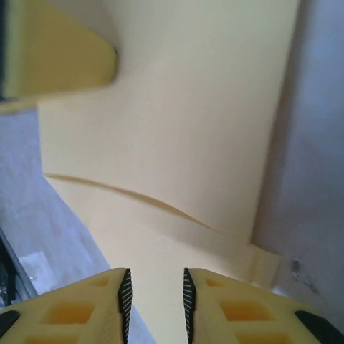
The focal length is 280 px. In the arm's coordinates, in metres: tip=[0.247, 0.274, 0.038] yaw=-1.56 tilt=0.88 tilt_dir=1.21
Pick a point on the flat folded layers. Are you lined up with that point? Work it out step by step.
Flat folded layers: pixel (171, 143)
Spot straight below the gripper: (212, 255)
Offset right in the picture ≈ -0.023 m
Offset up in the picture ≈ 0.043 m
Picture right, in the arm's axes = (cos(yaw), sin(yaw)) = (cos(-1.56), sin(-1.56)) = (0.011, -1.000)
Picture up, in the arm's axes = (-sin(yaw), cos(yaw)) = (1.000, 0.011)
Move = offset right × picture right + offset up × picture up = -0.023 × (0.011, -1.000) + 0.043 × (1.000, 0.011) = (0.043, 0.023) m
Target = tip + move = (0.247, 0.274) + (0.043, 0.023) = (0.290, 0.297) m
Length of the move = √(0.043² + 0.023²) = 0.049 m
Lined up (within 0.02 m)? 0.049 ≥ 0.02, so no
